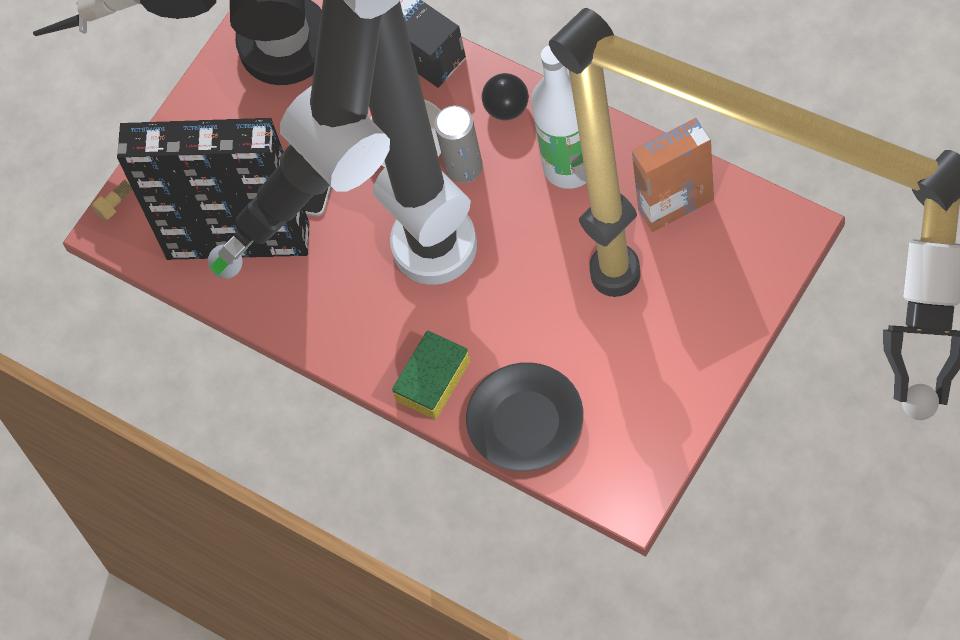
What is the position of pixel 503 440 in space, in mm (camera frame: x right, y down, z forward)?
(31, 161, 3446)

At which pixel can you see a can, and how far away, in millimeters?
[458,144], 3518 millimeters

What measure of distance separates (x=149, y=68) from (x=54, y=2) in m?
0.246

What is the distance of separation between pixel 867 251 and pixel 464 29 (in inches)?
33.78

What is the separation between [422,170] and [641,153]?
305mm

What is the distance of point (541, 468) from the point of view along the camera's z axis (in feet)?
11.168

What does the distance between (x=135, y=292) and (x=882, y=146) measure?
193.3 centimetres

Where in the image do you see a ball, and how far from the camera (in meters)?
(921, 402), 2.999 meters

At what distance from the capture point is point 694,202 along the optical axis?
3.545 meters

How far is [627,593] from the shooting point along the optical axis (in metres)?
4.240

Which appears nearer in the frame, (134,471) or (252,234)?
(252,234)

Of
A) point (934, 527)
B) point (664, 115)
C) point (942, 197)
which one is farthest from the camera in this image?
point (664, 115)

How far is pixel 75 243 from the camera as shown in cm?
364.8

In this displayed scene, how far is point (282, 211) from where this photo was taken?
310.4 cm

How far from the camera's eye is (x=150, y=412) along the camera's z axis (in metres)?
4.472

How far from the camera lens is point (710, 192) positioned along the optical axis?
11.625ft

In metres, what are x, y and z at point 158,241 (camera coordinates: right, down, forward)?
(-0.445, -0.109, 3.568)

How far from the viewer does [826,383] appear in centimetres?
436.0

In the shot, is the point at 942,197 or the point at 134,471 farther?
the point at 134,471
